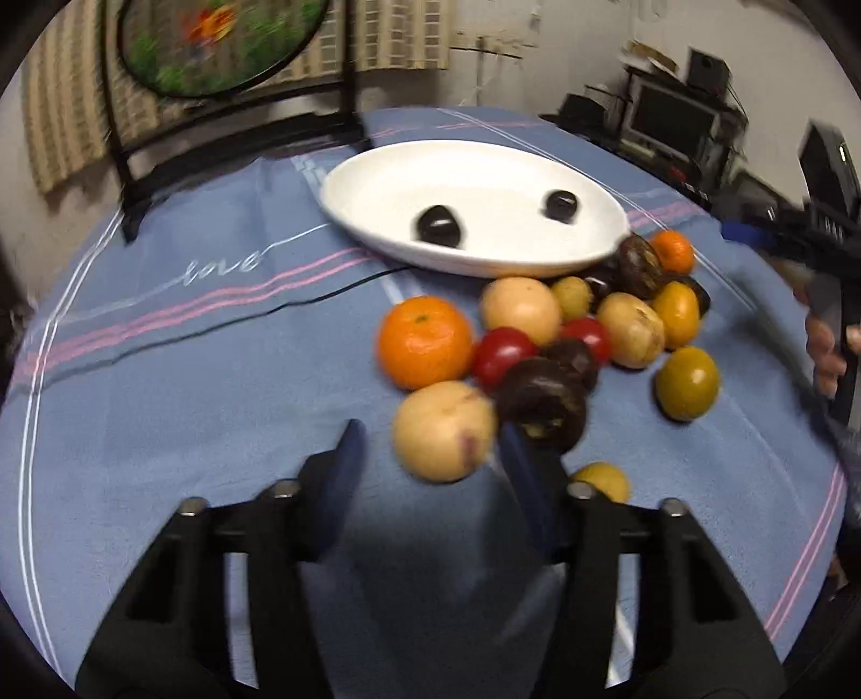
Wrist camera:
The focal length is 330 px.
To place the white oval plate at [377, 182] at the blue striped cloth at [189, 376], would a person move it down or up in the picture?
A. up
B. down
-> B.
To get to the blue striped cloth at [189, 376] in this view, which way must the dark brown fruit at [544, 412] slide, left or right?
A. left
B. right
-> A.
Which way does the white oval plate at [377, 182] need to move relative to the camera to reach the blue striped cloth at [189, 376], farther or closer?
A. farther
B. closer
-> B.
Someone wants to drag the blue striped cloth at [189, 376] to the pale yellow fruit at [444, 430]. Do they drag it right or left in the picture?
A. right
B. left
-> A.
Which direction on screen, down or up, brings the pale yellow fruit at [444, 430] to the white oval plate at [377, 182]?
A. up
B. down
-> A.
